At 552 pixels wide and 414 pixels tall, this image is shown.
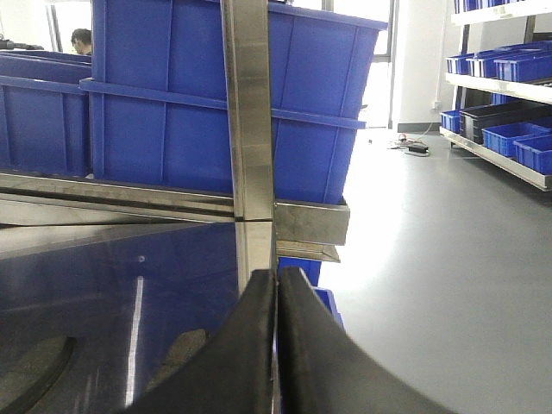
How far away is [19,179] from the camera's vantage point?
2.272 feet

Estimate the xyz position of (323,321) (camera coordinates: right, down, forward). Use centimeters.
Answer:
(1.0, 2.6, 8.8)

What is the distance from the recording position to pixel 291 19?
0.66 meters

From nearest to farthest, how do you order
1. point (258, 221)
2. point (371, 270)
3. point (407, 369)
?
point (258, 221)
point (407, 369)
point (371, 270)

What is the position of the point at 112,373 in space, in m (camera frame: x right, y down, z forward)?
(-0.133, 0.149, 0.352)

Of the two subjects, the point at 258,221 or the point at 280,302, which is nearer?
the point at 280,302

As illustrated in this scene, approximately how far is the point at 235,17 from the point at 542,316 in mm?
2016

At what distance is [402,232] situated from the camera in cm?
282.1

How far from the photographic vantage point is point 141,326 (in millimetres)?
413

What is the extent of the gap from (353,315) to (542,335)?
79.1 cm

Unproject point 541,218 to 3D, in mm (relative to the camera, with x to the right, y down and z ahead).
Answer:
(1820, 175, 2936)

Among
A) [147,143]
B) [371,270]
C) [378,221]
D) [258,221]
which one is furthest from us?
[378,221]

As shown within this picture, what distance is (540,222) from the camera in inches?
113.34

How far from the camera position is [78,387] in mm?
340

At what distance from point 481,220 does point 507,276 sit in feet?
2.46

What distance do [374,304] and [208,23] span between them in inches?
68.13

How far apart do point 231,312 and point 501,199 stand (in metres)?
3.64

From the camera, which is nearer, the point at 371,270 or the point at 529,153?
the point at 371,270

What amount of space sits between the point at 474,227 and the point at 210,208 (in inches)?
101.84

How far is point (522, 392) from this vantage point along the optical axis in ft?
5.01

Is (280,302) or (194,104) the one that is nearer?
(280,302)

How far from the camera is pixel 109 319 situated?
0.43 meters

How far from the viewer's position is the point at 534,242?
261.3cm
